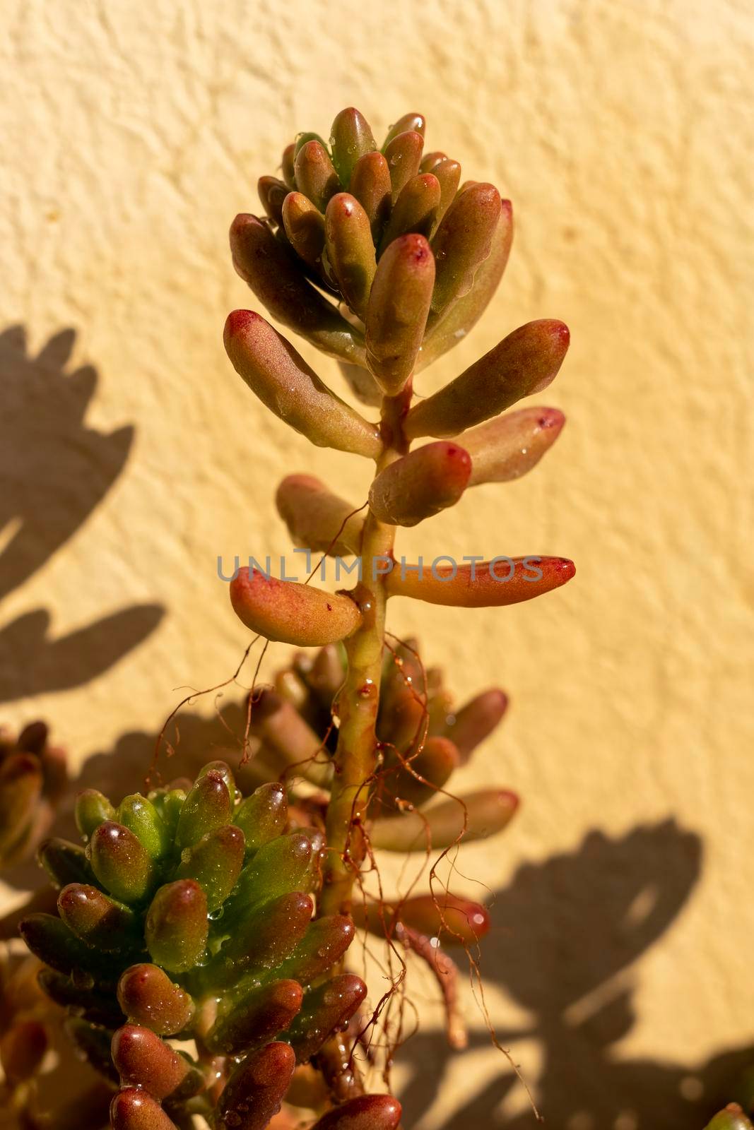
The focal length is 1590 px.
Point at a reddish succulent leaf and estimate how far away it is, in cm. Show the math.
Location: (482, 582)
Endpoints: (386, 587), (572, 575)
Apparent size = sqrt((572 - 386)^2 + (587 - 575)^2) = 186 px
Physical size: about 2.1 cm
Depth = focal length * physical size / apparent size = 1590 * 2.1 / 186 = 18.0 cm
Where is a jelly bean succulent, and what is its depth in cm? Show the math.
Location: (384, 329)
Endpoints: (344, 911), (401, 120)
Apparent size = sqrt((401 - 344)^2 + (911 - 120)^2) = 793 px
Physical size: about 8.9 cm
Depth = focal length * physical size / apparent size = 1590 * 8.9 / 793 = 17.8 cm
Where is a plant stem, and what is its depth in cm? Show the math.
Location: (361, 687)
Endpoints: (333, 913), (406, 384)
Apparent size = sqrt((406 - 333)^2 + (913 - 384)^2) = 534 px
Physical size: about 6.3 cm
Depth = focal length * physical size / apparent size = 1590 * 6.3 / 534 = 18.8 cm
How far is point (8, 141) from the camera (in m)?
0.226
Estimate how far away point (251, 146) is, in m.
0.234
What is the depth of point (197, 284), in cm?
23.6
